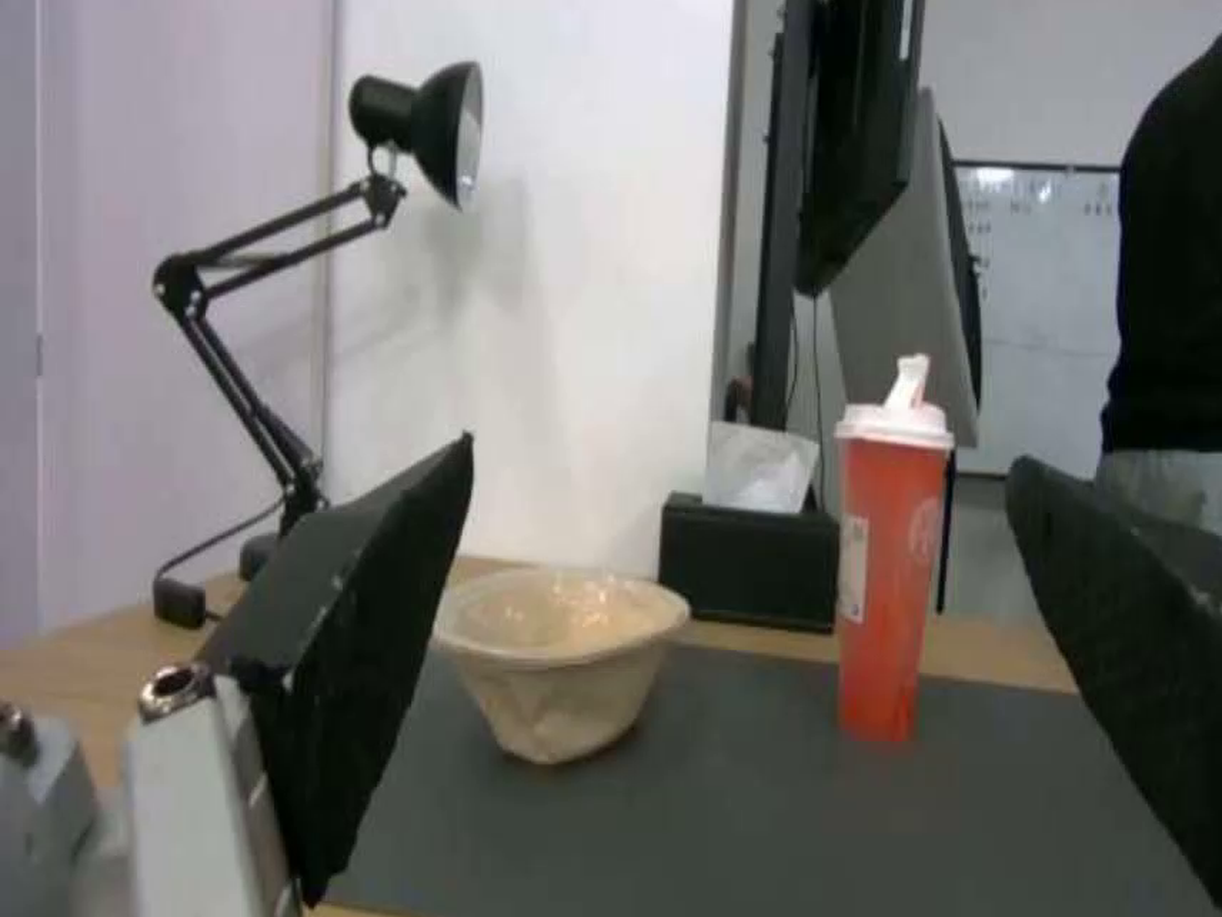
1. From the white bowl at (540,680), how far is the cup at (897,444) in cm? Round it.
Roughly 27 cm
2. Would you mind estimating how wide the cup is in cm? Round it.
Roughly 7 cm
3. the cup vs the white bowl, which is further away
The cup
